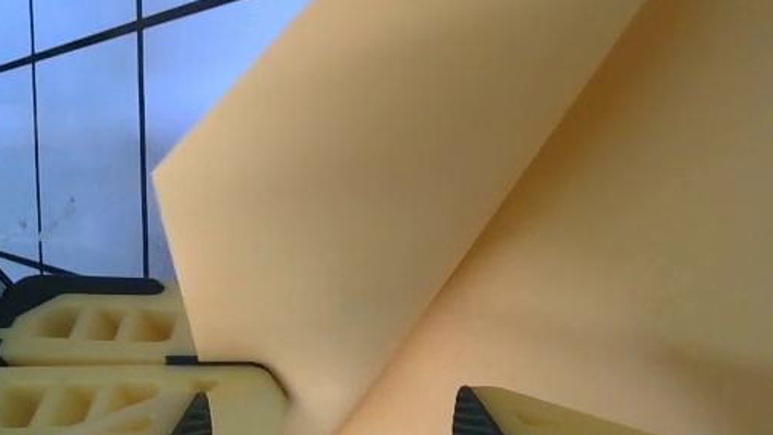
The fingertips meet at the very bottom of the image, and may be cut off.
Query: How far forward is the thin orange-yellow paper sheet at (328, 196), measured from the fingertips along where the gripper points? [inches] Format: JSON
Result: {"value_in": 0.8}
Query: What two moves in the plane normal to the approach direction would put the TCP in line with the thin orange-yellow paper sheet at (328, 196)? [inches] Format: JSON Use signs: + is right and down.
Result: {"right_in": 0.0, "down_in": -1.1}
